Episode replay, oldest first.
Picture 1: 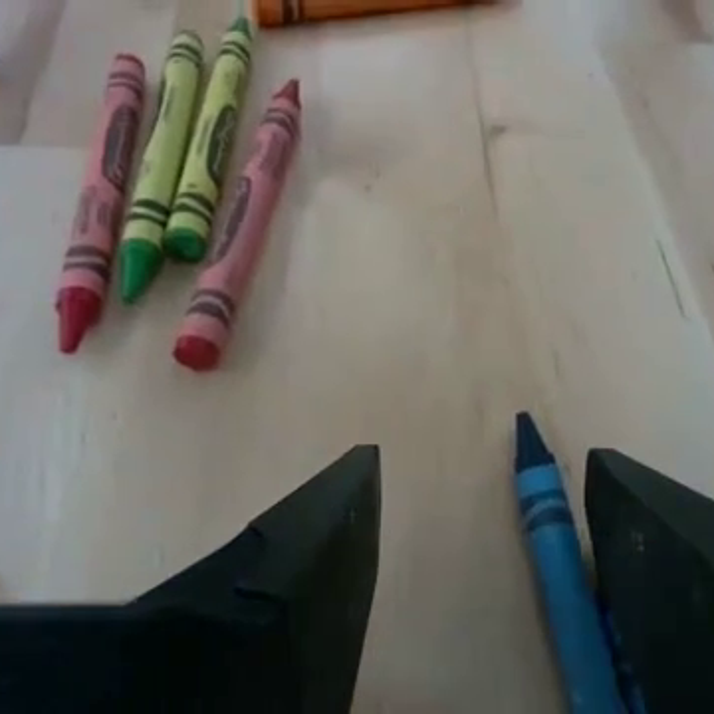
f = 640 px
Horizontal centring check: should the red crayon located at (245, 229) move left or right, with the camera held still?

right

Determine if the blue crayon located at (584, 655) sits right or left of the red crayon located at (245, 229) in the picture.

right

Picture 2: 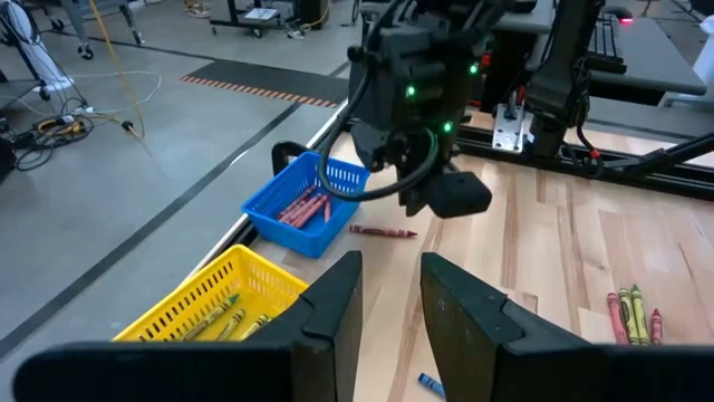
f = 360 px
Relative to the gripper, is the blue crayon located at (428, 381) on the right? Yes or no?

Yes

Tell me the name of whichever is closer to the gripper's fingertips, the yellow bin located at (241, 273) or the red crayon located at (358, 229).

yellow bin

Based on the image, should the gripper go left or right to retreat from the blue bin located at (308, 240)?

right

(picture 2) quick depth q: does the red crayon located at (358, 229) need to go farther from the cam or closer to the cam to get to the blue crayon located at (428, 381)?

closer

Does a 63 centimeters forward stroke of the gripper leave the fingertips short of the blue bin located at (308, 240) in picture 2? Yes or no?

No

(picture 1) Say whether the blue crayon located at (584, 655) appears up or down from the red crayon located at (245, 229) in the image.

down

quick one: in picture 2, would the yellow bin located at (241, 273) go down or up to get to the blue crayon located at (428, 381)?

down

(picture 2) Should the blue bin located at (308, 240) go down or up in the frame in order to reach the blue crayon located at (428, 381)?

down

